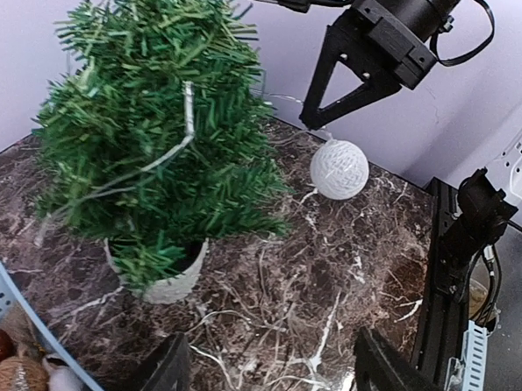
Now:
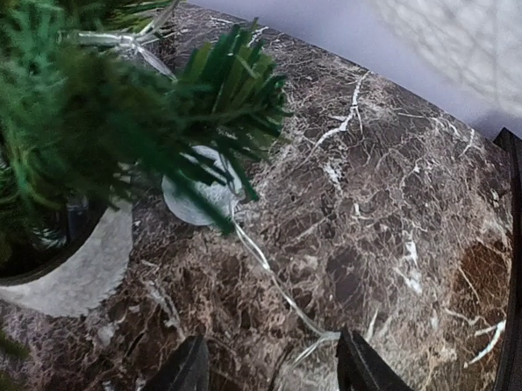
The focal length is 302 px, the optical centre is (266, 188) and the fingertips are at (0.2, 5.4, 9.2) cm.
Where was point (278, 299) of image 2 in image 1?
[288, 286]
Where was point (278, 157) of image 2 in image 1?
[279, 212]
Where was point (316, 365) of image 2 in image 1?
[311, 317]
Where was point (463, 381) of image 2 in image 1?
[394, 330]
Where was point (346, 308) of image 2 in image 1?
[323, 290]
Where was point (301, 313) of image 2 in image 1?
[300, 292]
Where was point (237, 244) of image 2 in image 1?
[264, 260]
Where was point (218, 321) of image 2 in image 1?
[260, 297]
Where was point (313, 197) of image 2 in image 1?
[301, 234]
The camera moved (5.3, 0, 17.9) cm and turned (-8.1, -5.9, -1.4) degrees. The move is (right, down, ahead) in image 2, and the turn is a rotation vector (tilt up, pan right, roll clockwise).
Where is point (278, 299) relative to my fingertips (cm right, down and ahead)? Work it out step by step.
In image 1: (288, 286)
Lens distortion: small
Without the rotation = (288, 286) rotated by (8.1, 5.9, 1.4) degrees = (316, 242)
Disparity in y = 242 - 299 = -57 px
Pixels from centre = 242 - 188 = 54 px
Depth = (focal length · move down - pixels from centre · move ahead) / disparity = (302 · 0 - 54 · 17.9) / (-57) = (0 - 966.6) / (-57) = -966.6 / (-57) = 17.0 cm
Right of the camera ≈ 0.7 cm
Down from the camera ≈ 6.6 cm
From the fingertips = (right, down, depth) - fingertips = (0.7, 6.6, 17.0) - (0.2, 5.4, 9.2) = (0.5, 1.2, 7.8) cm
Between the fingers? no
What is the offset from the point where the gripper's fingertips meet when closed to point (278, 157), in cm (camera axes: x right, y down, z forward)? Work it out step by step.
In image 1: (279, 212)
Lens distortion: small
Without the rotation = (279, 212) rotated by (8.1, 5.9, 1.4) degrees = (310, 170)
Disparity in x = 310 - 278 = 32 px
Pixels from centre = 310 - 266 = 44 px
Depth = (focal length · move right - pixels from centre · move ahead) / disparity = (302 · 5.3 - 44 · 17.9) / 32 = (1600.6 - 787.6) / 32 = 813 / 32 = 25.4 cm
Right of the camera = (x - centre x) · depth / focal length = (278 - 266) · 25.4 / 302 = 1.0 cm
Down from the camera = (y - centre y) · depth / focal length = (157 - 188) · 25.4 / 302 = -2.6 cm
From the fingertips = (right, down, depth) - fingertips = (1.0, -2.6, 25.4) - (0.2, 5.4, 9.2) = (0.8, -8.0, 16.2) cm
Between the fingers? no
